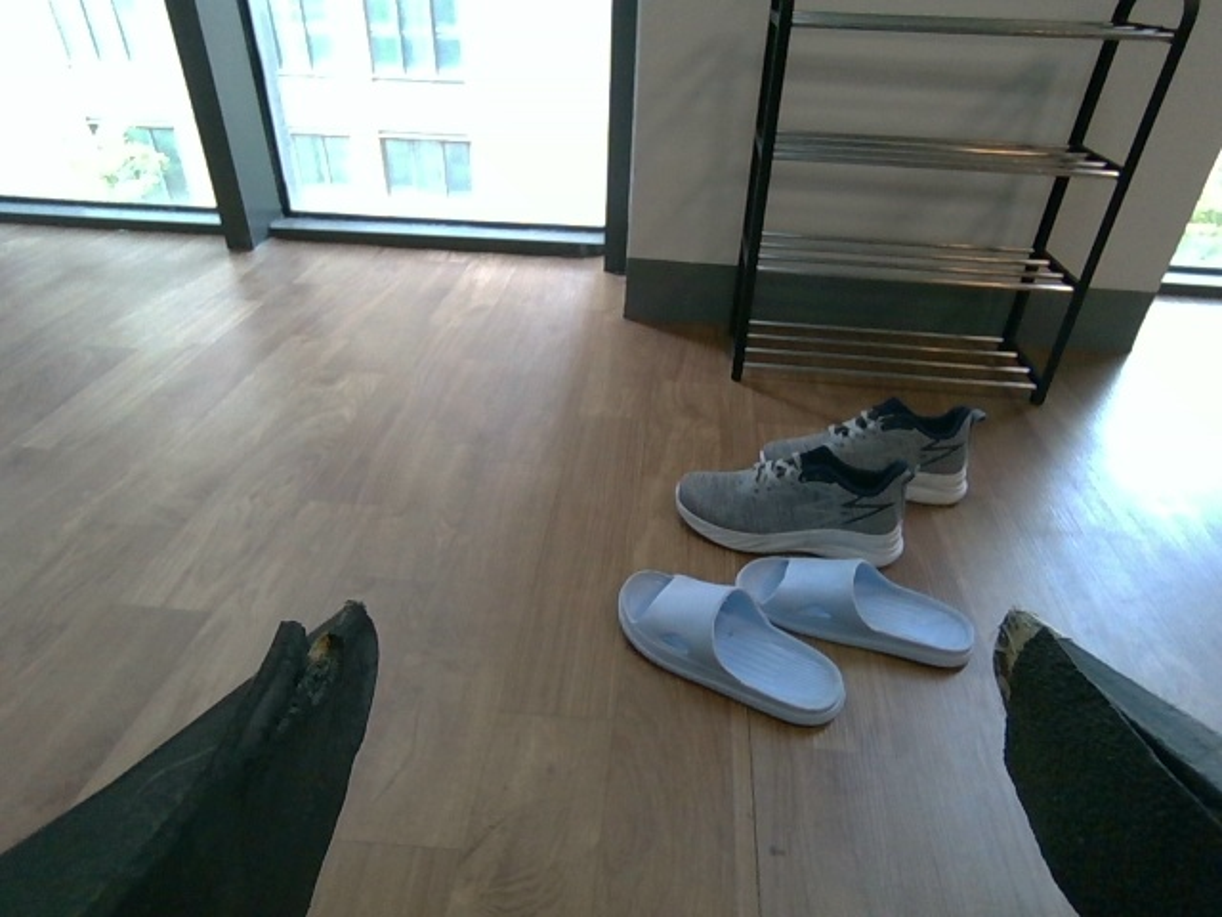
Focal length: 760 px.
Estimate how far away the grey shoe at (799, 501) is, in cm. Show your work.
True span ≈ 25.3 cm
Edge pixels: (676, 488), (902, 512)
Span in the image = √((902 − 676)² + (512 − 488)²) = 227 px
Distance = focal length × true span ÷ span in the image = 760 × 25.3 ÷ 227 = 84.7 cm
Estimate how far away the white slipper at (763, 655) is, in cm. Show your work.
True span ≈ 22.8 cm
Edge pixels: (619, 594), (842, 689)
Span in the image = √((842 − 619)² + (689 − 594)²) = 242 px
Distance = focal length × true span ÷ span in the image = 760 × 22.8 ÷ 242 = 71.6 cm
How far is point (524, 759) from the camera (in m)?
0.633
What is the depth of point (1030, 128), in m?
1.170
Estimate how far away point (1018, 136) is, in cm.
117.8
